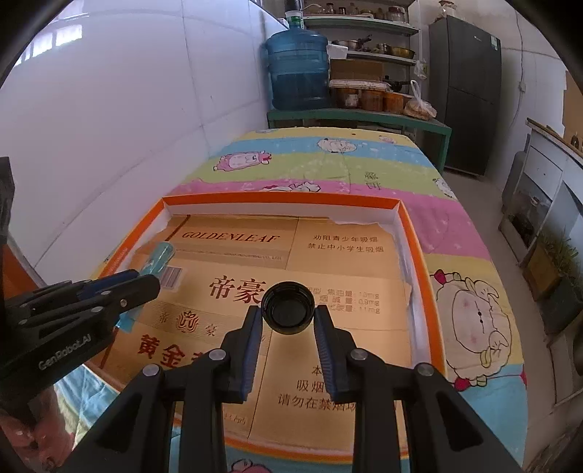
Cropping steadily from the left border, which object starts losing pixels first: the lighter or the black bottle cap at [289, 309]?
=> the lighter
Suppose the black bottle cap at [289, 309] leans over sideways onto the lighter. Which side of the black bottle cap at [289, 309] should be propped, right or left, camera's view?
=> left
